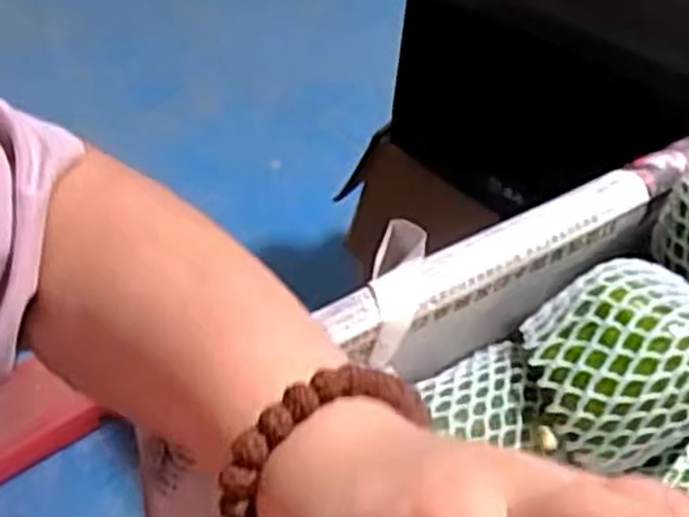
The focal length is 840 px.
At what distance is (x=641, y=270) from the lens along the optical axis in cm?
45.3

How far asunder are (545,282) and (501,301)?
0.099 ft

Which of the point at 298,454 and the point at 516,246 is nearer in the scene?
the point at 298,454

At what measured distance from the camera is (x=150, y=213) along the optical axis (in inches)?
12.84

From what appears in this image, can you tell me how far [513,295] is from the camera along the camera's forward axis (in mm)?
458

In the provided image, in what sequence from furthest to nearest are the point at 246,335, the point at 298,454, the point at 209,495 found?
1. the point at 209,495
2. the point at 246,335
3. the point at 298,454

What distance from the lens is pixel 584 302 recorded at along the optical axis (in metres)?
0.45

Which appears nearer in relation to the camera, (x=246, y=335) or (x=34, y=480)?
(x=246, y=335)

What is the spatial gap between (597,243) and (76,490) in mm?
1259

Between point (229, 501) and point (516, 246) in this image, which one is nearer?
point (229, 501)

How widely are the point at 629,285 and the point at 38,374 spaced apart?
4.161 feet

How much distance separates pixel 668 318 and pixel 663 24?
0.54 meters

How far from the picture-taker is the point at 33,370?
1491mm

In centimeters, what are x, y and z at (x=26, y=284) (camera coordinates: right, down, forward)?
(-11.9, 1.0, 32.4)

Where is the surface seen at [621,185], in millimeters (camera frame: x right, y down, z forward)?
(159, -42, 473)

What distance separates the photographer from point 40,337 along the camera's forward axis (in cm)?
33.1

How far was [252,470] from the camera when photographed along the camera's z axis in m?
0.23

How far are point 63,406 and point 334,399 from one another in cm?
137.7

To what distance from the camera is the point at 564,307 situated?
0.46 m

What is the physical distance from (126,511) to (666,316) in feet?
4.15

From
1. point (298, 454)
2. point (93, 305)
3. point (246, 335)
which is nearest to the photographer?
point (298, 454)

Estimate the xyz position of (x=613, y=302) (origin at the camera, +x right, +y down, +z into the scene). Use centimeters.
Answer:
(14.3, 2.3, 43.7)

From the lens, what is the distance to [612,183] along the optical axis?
0.47 metres
